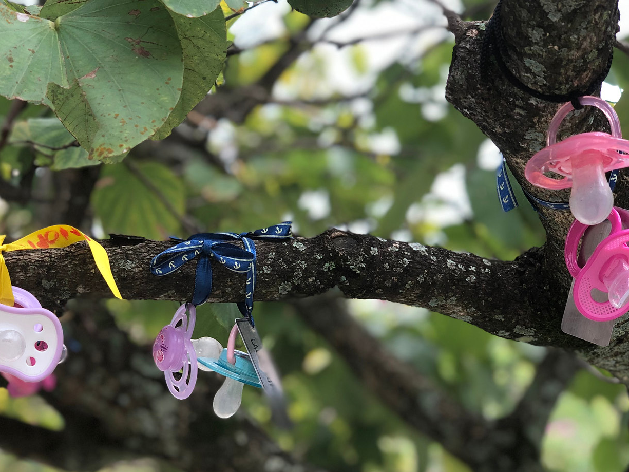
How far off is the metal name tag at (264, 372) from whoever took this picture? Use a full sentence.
In this image, the depth of the metal name tag at (264, 372) is roughly 39.4 cm.
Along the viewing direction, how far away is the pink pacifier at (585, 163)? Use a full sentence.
Judging by eye, the pink pacifier at (585, 163) is 34.8 cm from the camera.
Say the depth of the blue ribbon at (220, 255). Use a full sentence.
The z-distance from the camera to the blue ribbon at (220, 255) is 38.2 cm.
